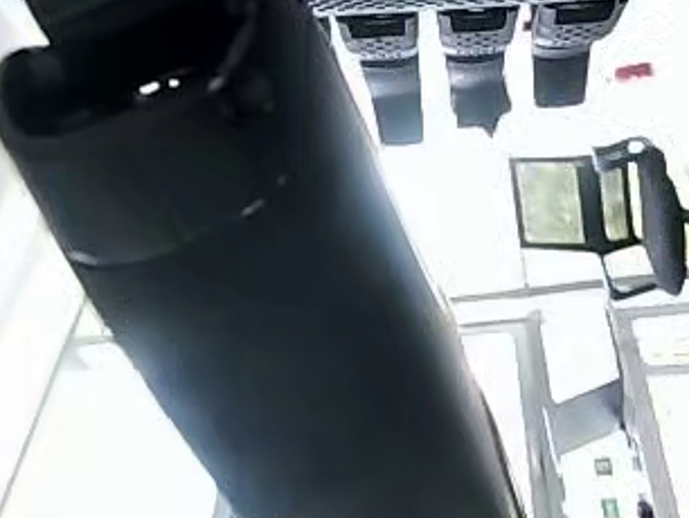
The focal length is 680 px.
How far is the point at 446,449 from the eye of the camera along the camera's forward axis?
86 mm

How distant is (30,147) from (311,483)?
4.9 centimetres

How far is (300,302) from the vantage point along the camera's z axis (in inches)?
2.81

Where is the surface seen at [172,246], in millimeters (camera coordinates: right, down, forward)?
(-17, -1, 67)

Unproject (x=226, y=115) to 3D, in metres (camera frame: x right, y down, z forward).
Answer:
(-0.011, -0.013, 0.060)

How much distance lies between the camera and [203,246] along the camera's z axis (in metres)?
0.067

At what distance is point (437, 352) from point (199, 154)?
0.121ft

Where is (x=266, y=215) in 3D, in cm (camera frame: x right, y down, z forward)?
(-0.8, -0.4, 6.6)

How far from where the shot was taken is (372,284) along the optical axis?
7.3cm

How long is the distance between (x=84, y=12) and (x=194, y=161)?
0.016 metres

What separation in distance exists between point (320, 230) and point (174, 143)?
1.7cm

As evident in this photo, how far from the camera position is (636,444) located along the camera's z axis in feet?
5.482

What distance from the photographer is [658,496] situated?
1.557 m

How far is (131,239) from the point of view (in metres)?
0.066

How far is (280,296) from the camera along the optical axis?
71 mm

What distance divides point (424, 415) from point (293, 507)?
19 mm

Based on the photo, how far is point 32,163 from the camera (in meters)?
0.063
